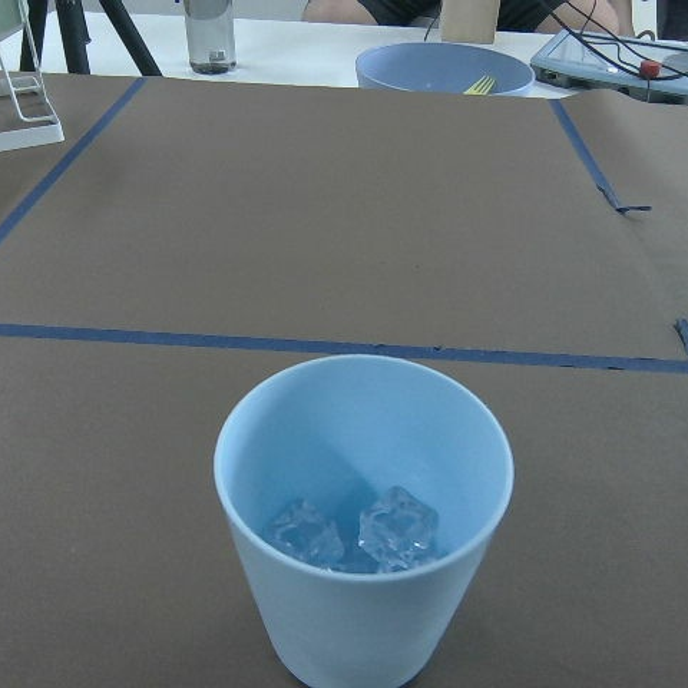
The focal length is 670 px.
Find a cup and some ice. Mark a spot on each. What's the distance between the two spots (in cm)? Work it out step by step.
Cup: at (333, 430), depth ≈ 21.3 cm
Ice: at (400, 523), depth ≈ 21.6 cm
Difference in the image plane ≈ 3.8 cm
Depth difference = 21.6 - 21.3 = 0.3 cm
Total distance = √(difference in the image plane² + depth difference²) = √(3.8² + 0.3²) = 3.8 cm
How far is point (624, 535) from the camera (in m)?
0.259
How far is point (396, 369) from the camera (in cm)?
20.0
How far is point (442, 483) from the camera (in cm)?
21.0
